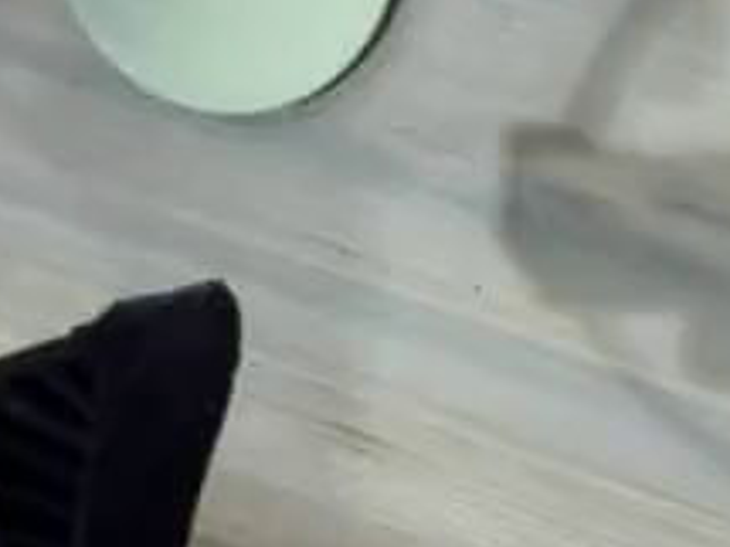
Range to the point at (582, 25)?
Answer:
It's roughly 0.367m from the lens.
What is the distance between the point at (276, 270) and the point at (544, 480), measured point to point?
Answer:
About 0.114m apart.
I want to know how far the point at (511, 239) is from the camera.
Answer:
Approximately 0.393m.
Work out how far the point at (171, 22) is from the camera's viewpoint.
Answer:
That's 0.406m.
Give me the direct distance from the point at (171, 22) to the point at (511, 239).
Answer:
Roughly 0.129m.
